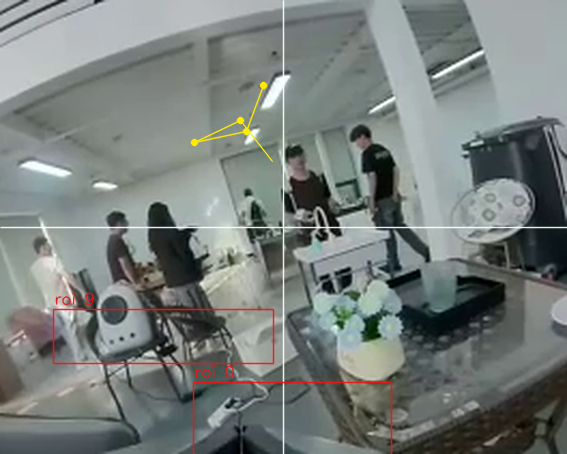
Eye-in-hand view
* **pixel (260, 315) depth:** 359 cm.
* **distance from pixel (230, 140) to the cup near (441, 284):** 538 cm.
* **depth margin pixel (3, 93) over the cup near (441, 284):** 116 cm.
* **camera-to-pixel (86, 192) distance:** 505 cm.
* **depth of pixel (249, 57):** 344 cm.
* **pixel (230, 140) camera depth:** 562 cm.
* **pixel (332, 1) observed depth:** 233 cm.
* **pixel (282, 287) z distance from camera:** 442 cm.
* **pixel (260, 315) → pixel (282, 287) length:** 88 cm.
